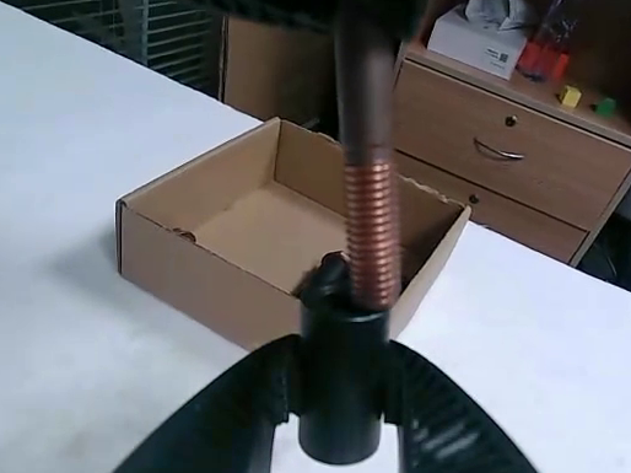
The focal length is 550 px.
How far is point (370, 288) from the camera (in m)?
0.116
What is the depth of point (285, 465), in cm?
25.3
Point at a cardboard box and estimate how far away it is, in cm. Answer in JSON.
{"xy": [481, 47], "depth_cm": 119.8}
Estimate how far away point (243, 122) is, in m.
0.480
